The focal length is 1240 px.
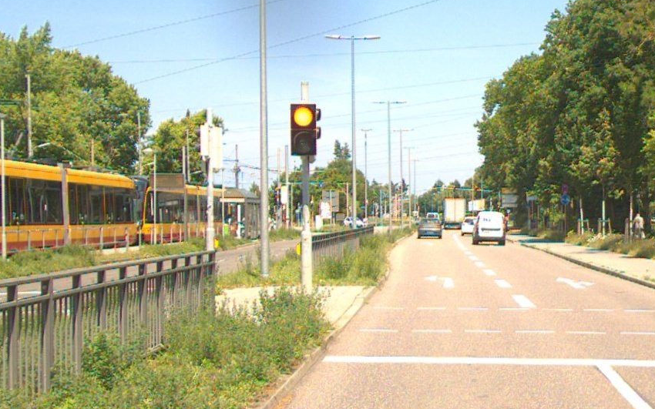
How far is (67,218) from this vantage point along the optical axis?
1972 inches

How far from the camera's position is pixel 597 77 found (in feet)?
233

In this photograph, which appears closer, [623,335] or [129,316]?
[129,316]

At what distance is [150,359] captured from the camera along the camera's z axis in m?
11.6

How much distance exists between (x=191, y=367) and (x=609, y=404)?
3.57m

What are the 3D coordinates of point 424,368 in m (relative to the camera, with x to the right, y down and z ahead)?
(0.98, 1.58, 12.58)

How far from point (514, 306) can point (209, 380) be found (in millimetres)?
11021

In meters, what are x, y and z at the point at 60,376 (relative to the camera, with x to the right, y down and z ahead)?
(-1.89, 1.17, 9.22)

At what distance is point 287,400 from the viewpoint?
34.3 feet

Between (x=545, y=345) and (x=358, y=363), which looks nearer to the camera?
(x=358, y=363)

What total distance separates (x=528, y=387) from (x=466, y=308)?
9420 mm

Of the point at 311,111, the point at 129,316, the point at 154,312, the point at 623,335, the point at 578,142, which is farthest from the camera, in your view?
the point at 578,142

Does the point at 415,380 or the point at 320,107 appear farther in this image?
the point at 320,107

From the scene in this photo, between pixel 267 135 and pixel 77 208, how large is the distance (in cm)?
2592

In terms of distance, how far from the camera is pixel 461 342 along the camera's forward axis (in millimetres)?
15130

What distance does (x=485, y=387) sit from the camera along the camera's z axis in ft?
36.4

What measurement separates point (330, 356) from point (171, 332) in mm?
2049

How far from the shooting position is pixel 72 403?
8574 millimetres

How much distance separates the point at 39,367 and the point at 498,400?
12.0ft

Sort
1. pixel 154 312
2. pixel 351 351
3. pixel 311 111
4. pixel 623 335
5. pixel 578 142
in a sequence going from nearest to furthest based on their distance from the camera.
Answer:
1. pixel 154 312
2. pixel 351 351
3. pixel 623 335
4. pixel 311 111
5. pixel 578 142

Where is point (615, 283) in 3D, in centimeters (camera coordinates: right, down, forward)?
(665, 176, 2836)

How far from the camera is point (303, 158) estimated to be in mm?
18697

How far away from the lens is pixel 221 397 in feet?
30.9
